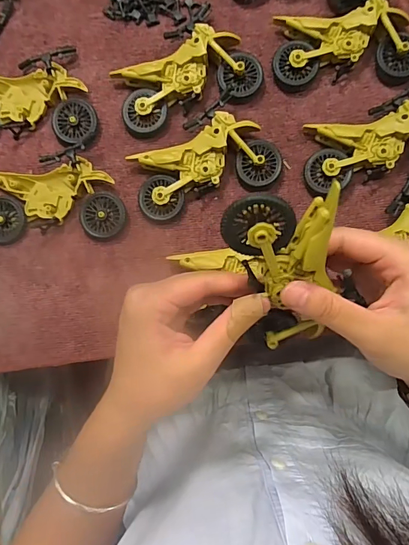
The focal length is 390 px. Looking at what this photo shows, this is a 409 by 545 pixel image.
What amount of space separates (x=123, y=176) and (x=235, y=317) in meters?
0.175

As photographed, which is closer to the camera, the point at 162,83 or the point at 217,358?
the point at 217,358

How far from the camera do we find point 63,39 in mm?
348

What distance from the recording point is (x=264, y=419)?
1.112 feet

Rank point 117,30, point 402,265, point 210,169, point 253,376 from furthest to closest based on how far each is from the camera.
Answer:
1. point 253,376
2. point 117,30
3. point 210,169
4. point 402,265

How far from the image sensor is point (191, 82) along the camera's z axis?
322mm

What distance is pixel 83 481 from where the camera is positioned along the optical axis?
0.240 meters

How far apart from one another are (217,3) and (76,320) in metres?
0.293

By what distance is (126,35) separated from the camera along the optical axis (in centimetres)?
34.6

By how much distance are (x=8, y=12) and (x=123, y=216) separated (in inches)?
8.06

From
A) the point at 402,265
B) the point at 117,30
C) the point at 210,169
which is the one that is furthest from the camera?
the point at 117,30

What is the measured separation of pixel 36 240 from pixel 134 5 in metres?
0.213

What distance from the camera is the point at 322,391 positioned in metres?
0.382

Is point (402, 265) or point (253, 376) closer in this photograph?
point (402, 265)

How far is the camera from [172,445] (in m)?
0.376

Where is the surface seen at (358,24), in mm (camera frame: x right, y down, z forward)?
(122, -194, 320)

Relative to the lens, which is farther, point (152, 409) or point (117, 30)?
point (117, 30)

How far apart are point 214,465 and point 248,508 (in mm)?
47

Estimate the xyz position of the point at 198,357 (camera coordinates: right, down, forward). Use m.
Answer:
(-0.003, 0.048, 0.217)

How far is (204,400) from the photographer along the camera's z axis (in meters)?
0.382

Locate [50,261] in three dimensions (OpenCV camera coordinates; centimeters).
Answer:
(-12.7, -0.8, 32.5)

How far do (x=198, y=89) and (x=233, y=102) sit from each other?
1.18 inches

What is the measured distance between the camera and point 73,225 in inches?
12.83
